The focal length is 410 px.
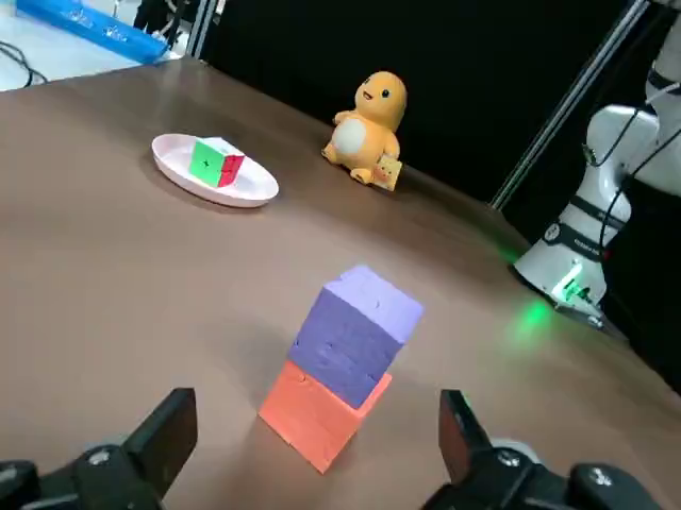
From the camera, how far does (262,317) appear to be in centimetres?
39.6

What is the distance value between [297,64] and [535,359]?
1105 millimetres

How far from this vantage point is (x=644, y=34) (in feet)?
3.923

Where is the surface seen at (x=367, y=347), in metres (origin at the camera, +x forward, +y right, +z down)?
(0.249, 0.015, 0.053)

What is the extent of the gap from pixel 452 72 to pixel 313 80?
1.465 ft

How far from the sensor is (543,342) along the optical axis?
2.202 feet

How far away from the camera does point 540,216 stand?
1.314m

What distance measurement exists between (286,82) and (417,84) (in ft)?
1.377

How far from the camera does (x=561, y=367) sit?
620mm

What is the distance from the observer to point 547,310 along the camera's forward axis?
2.691 feet

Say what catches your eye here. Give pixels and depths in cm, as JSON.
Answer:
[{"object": "orange block", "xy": [314, 409], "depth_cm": 27.6}, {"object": "purple block", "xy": [356, 324], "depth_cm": 24.8}]

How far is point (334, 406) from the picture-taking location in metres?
0.269

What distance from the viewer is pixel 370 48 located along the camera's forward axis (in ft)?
4.169

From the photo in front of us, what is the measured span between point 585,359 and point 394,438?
19.97 inches

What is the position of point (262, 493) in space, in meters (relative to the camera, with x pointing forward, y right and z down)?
(0.255, -0.050, 0.145)

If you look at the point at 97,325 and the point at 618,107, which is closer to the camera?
the point at 97,325

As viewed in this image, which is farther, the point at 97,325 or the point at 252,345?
the point at 252,345

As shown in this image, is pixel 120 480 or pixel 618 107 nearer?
pixel 120 480
